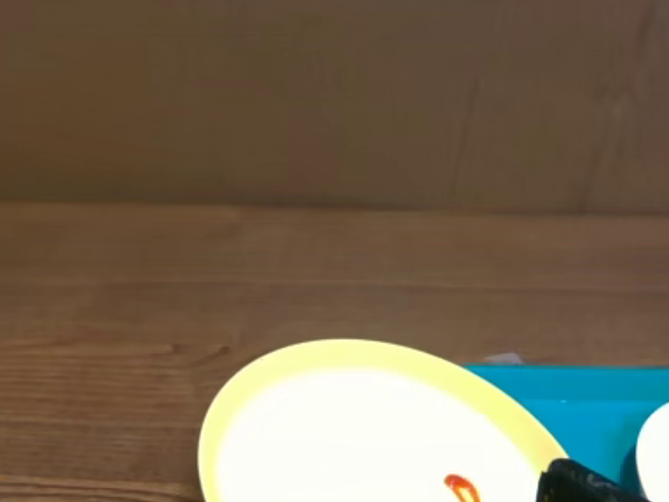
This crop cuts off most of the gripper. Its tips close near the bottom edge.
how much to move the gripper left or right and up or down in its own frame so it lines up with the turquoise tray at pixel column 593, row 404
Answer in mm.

202 right, 146 down

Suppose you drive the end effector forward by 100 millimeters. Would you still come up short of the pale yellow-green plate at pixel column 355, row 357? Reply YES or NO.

YES

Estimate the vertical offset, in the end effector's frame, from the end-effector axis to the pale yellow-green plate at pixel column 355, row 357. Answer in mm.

120 down

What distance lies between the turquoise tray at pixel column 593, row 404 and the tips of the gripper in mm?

324

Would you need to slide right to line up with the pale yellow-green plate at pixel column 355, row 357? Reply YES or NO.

YES

